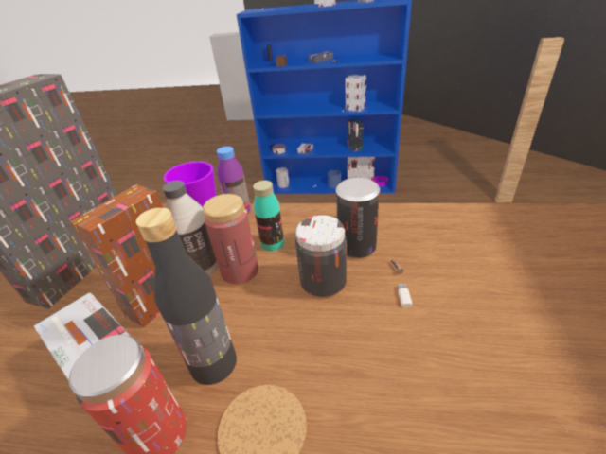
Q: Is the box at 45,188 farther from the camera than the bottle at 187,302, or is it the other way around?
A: The box
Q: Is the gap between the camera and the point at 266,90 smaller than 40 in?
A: No
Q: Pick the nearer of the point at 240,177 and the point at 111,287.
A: The point at 111,287
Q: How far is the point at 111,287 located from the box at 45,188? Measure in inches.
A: About 7.5 in
